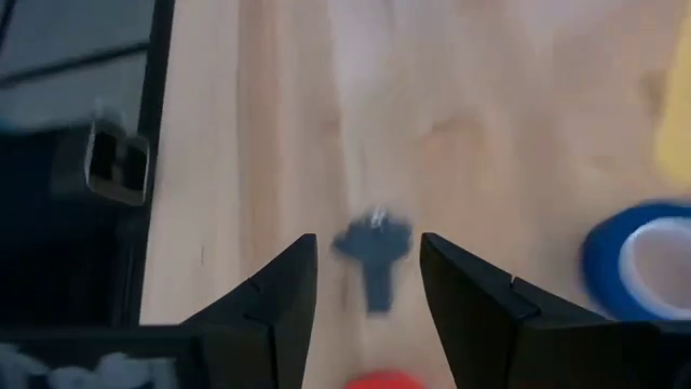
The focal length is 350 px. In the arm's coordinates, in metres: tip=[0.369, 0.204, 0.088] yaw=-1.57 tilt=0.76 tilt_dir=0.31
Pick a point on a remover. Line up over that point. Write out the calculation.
Remover: pixel (371, 254)
Where the gripper would land: (410, 283)
Error right in the image ≈ -0.013 m
Error up in the image ≈ 0.010 m
Image right, in the arm's axes = (cos(yaw), sin(yaw)) = (cos(-1.57), sin(-1.57)) = (0.001, -1.000)
Image up, in the arm's axes = (-sin(yaw), cos(yaw)) = (1.000, 0.001)
Move = error right × image right + error up × image up = -0.013 × (0.001, -1.000) + 0.010 × (1.000, 0.001) = (0.010, 0.013) m
Goal = tip + move = (0.369, 0.204) + (0.010, 0.013) = (0.379, 0.217) m
Length of the move = √(0.010² + 0.013²) = 0.016 m
Already lined up (within 0.02 m)? 0.016 < 0.02, so yes
